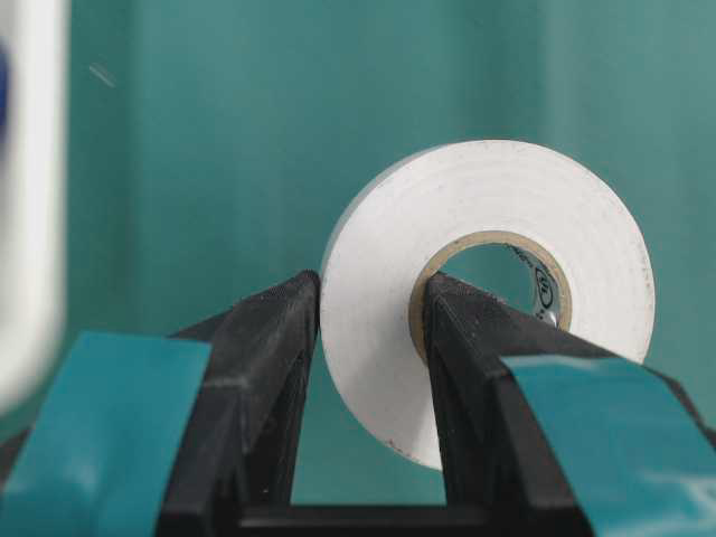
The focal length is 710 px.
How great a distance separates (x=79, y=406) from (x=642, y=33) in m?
0.251

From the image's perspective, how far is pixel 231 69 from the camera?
0.249 meters

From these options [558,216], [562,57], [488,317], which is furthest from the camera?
[562,57]

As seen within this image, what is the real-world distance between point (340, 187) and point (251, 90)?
0.153ft

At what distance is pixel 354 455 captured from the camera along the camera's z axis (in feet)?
0.767

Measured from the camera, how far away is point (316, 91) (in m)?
0.250

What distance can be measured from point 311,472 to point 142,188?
111mm

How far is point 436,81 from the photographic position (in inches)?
9.96

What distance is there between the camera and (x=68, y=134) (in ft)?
0.798

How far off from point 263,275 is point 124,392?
16.5cm

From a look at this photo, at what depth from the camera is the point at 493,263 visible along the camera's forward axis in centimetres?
24.5

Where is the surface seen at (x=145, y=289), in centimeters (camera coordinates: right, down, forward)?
(-6.7, 0.8, 23.8)

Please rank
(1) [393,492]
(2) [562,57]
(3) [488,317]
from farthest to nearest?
(2) [562,57]
(1) [393,492]
(3) [488,317]

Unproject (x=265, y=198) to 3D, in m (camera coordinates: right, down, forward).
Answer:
(-0.028, -0.022, 0.244)

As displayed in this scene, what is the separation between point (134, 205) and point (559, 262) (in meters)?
0.147

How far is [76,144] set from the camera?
243 millimetres

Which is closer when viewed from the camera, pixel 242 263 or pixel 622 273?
pixel 622 273

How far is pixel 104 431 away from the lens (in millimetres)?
71

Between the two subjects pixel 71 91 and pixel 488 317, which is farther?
pixel 71 91

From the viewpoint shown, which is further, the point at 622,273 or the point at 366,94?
the point at 366,94

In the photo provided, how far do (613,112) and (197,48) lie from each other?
5.89 inches

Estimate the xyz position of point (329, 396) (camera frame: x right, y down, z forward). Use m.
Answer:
(-0.005, 0.044, 0.236)

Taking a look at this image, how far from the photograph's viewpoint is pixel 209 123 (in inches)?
9.69
